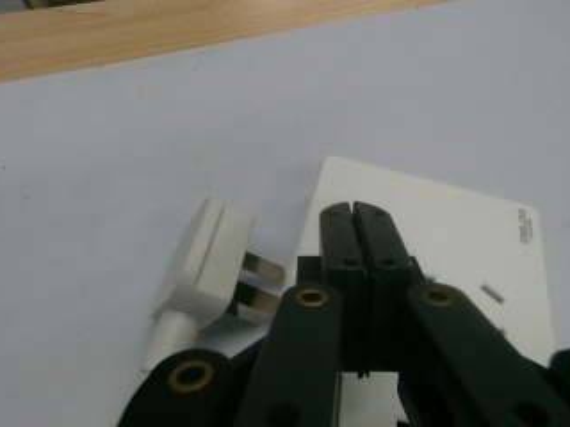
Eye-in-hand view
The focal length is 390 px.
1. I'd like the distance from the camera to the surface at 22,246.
149 mm
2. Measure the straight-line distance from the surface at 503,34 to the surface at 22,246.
290 mm
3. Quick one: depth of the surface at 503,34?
244 mm
